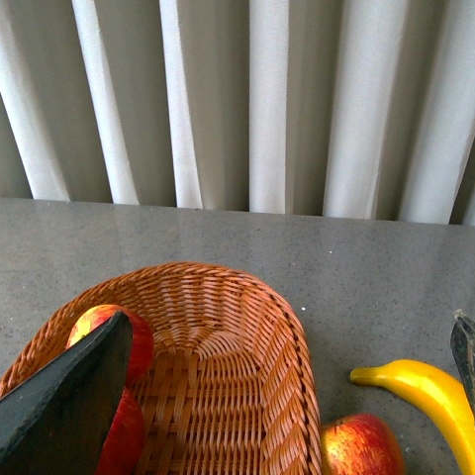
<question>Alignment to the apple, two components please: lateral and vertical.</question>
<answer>Right by 6.2 cm, down by 17.3 cm.</answer>
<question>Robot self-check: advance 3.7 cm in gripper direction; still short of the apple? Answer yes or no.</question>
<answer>Yes.</answer>
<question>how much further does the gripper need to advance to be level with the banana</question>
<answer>14.5 cm.</answer>
